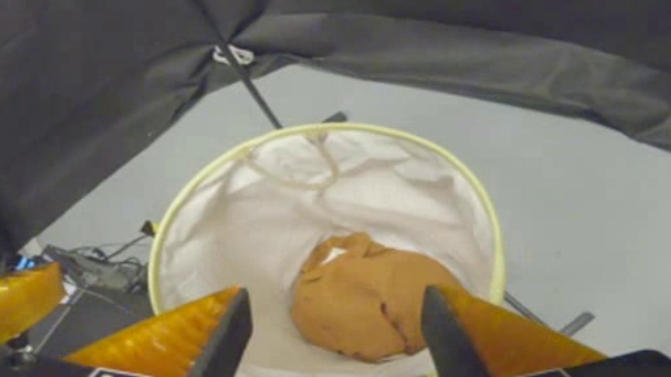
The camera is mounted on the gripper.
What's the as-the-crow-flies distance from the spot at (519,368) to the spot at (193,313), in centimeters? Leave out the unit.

11.0

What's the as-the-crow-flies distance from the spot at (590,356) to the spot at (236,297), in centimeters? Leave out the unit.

13.1

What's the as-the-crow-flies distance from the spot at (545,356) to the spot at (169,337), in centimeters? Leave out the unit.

11.6

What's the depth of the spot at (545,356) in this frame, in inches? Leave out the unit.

3.7

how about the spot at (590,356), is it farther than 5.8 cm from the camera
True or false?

true

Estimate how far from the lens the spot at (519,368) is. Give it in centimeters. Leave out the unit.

8.9

